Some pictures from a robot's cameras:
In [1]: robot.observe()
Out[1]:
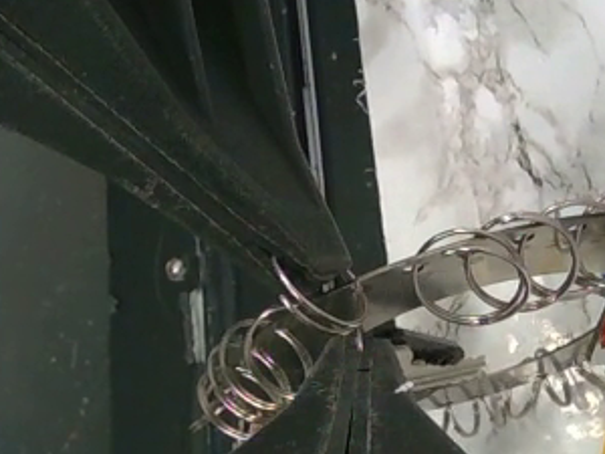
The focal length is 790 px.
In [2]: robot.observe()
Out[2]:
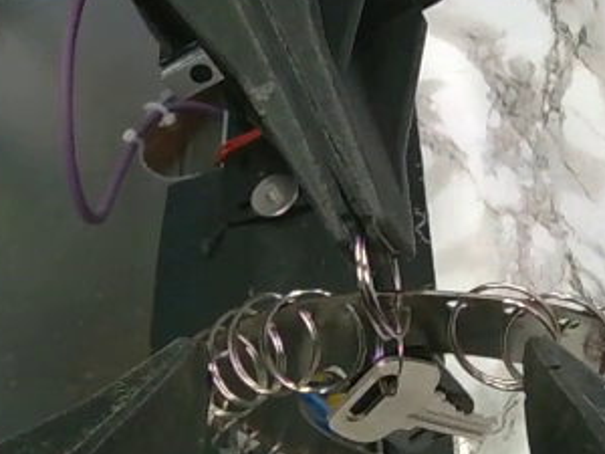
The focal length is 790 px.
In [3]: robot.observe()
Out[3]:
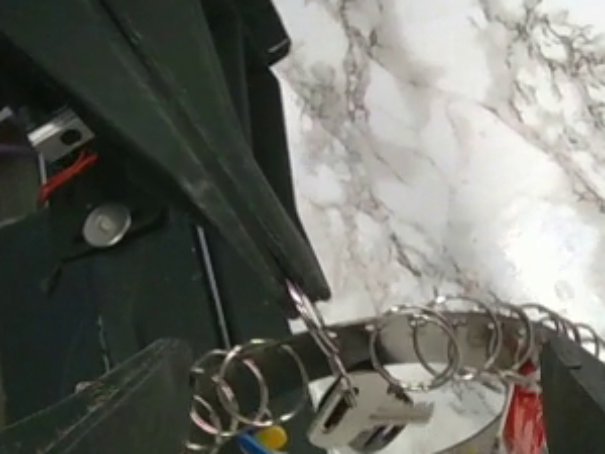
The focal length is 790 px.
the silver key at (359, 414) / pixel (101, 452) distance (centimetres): 10
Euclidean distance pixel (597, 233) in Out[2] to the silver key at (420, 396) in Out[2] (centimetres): 23
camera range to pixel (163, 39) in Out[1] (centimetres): 15
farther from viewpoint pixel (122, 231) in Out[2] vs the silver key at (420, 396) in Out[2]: pixel (122, 231) in Out[2]
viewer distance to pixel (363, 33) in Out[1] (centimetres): 38
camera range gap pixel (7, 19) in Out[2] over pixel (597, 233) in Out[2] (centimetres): 36
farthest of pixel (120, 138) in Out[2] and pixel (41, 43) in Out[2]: pixel (41, 43) in Out[2]
